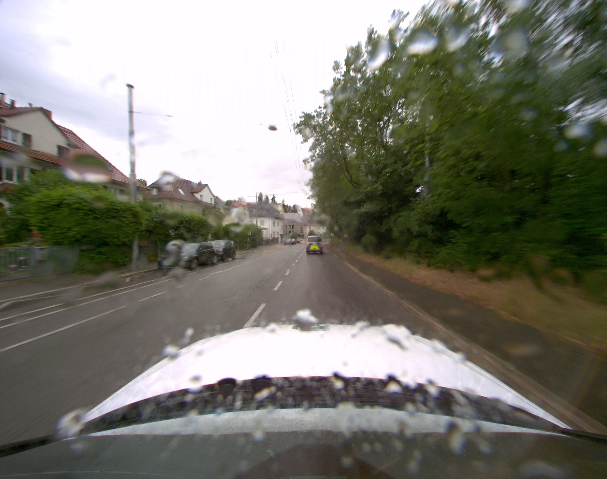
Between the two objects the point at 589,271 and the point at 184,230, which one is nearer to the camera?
the point at 589,271

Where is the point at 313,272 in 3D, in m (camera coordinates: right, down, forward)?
(0.27, 1.58, 10.65)

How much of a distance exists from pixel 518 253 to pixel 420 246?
17.3 feet

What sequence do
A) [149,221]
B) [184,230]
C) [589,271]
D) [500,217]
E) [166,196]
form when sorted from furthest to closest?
[166,196]
[184,230]
[149,221]
[500,217]
[589,271]

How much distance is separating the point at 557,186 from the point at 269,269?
10.8 m

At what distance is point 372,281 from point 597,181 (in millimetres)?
5358

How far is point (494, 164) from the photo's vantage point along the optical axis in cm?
533

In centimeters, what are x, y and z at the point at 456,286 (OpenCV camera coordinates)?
(414, 132, 635)

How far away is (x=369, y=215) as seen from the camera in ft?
45.4

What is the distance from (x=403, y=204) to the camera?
15.3 metres

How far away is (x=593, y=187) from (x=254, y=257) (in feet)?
62.3

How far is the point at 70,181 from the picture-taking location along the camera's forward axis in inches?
578

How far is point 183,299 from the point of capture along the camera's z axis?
6.04 meters

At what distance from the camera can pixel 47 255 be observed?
8809mm

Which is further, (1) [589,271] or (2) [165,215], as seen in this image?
(2) [165,215]

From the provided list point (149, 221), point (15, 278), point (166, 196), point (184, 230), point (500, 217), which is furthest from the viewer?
point (166, 196)

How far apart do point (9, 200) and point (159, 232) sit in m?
7.92

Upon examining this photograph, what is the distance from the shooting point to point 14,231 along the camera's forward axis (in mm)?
12711

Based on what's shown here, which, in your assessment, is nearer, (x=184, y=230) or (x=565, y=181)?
(x=565, y=181)

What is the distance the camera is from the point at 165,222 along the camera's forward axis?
15210mm

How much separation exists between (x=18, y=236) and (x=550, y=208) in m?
25.5

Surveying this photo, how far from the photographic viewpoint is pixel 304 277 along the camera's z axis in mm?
9130

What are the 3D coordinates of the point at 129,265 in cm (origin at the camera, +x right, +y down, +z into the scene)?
(-970, 147, 1234)
